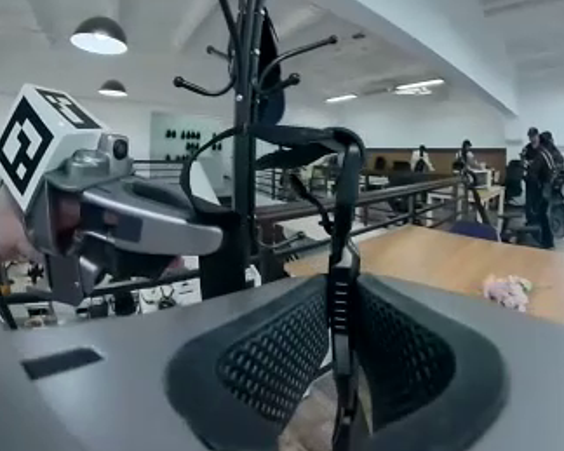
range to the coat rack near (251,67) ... 0.46 metres
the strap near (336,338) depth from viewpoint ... 0.11 metres
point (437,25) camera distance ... 1.56 metres
